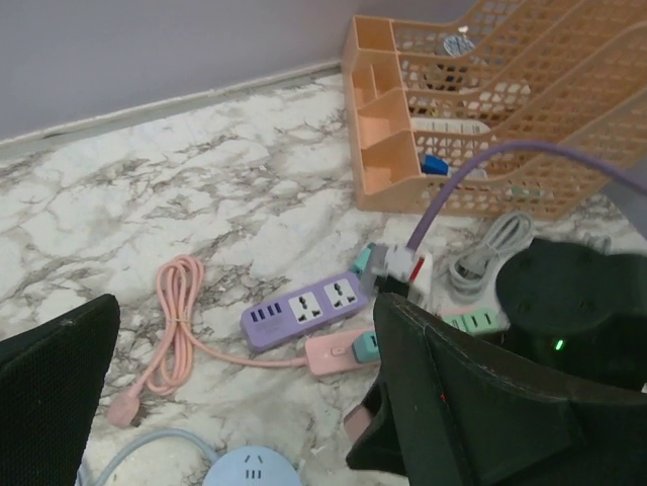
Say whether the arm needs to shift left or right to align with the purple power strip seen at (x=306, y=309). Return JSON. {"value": "right"}
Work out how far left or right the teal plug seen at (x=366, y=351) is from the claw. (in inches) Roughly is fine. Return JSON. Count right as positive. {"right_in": 5}
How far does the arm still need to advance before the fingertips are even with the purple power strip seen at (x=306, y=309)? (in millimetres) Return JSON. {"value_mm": 205}
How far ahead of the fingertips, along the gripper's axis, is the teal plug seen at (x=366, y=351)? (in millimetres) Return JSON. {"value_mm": 138}
